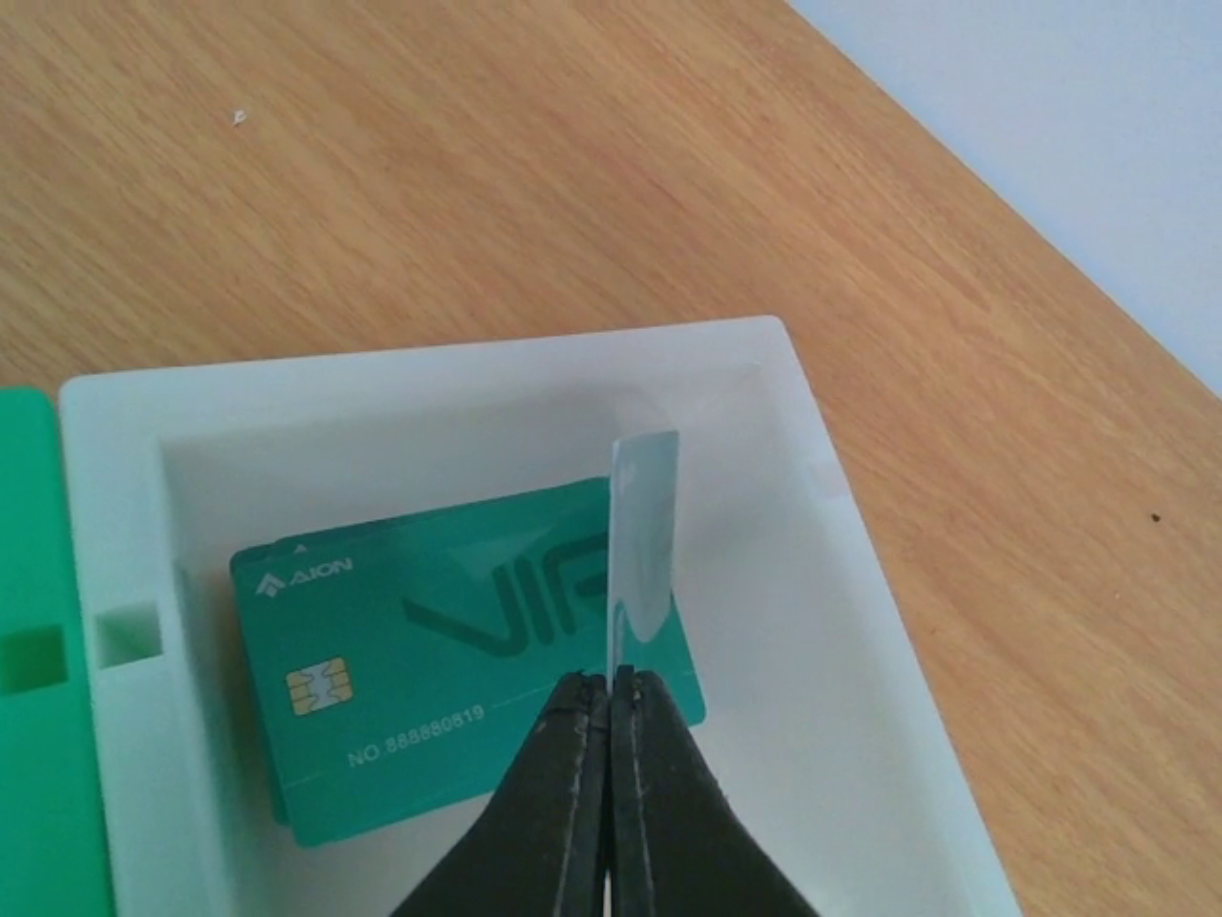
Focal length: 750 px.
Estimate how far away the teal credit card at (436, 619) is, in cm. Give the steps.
True size ≈ 5.8 cm
Edges: (416, 515), (470, 794)
Apparent size = √((470 − 416)² + (794 − 515)²) = 284 px
Depth = focal length × true size ÷ apparent size = 750 × 5.8 ÷ 284 = 15.3 cm
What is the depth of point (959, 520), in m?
0.254
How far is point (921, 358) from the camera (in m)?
0.277
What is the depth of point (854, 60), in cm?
33.7
